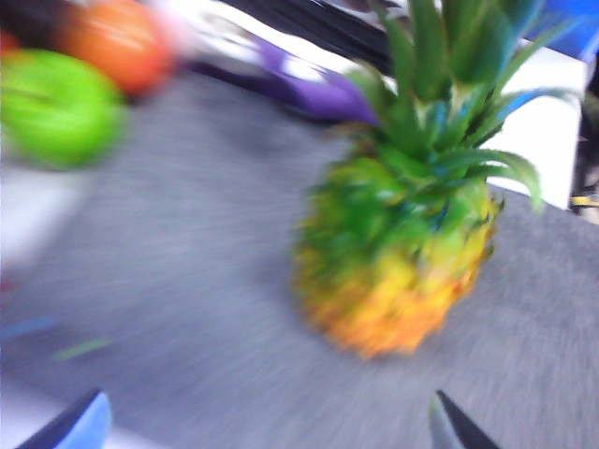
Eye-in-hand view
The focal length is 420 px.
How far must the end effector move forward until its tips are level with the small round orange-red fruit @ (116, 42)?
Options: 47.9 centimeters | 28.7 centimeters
28.7 centimeters
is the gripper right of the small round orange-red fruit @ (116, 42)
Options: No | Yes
Yes
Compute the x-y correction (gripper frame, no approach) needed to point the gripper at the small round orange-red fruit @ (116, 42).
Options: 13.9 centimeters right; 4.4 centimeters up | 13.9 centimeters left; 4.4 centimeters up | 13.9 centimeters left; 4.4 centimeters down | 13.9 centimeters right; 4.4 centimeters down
13.9 centimeters left; 4.4 centimeters up
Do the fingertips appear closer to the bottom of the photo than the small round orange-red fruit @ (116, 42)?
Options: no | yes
yes
